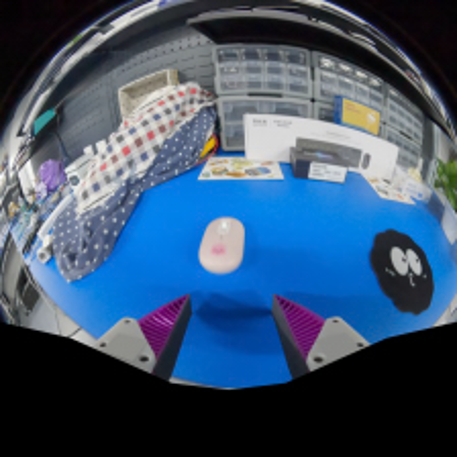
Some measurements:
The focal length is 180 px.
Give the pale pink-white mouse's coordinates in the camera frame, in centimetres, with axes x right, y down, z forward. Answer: (-1.0, 1.8, 23.6)
